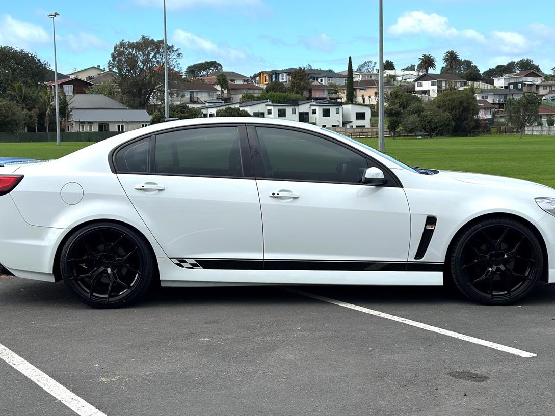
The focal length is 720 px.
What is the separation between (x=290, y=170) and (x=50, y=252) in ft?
6.88

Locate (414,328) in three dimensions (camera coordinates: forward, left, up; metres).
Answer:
(5.31, -1.02, -0.89)

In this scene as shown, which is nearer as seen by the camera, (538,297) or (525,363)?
(525,363)

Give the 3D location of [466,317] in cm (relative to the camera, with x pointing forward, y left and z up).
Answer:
(560, -148, -86)

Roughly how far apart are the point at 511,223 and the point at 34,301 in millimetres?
4149

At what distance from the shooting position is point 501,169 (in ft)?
76.9

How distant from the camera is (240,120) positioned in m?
6.21

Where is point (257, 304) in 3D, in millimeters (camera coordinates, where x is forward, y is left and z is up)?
(6140, 170, -826)

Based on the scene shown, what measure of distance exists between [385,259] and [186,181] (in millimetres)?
1763

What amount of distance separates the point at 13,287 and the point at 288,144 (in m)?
3.01

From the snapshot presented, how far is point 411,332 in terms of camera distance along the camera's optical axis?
519cm

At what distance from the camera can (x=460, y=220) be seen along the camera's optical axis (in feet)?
19.3

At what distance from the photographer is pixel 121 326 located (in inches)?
216

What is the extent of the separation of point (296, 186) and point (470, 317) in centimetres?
174

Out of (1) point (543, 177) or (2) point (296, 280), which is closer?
(2) point (296, 280)

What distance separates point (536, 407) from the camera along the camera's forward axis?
3736 mm

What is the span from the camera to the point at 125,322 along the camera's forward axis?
559cm

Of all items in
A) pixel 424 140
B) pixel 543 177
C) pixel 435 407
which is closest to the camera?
pixel 435 407

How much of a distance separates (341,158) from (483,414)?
2.87 m

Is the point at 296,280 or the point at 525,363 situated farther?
the point at 296,280

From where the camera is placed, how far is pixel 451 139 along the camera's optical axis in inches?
3116

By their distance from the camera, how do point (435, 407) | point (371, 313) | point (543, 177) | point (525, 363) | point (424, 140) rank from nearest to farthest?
point (435, 407) < point (525, 363) < point (371, 313) < point (543, 177) < point (424, 140)

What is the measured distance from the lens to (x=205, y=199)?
19.4ft
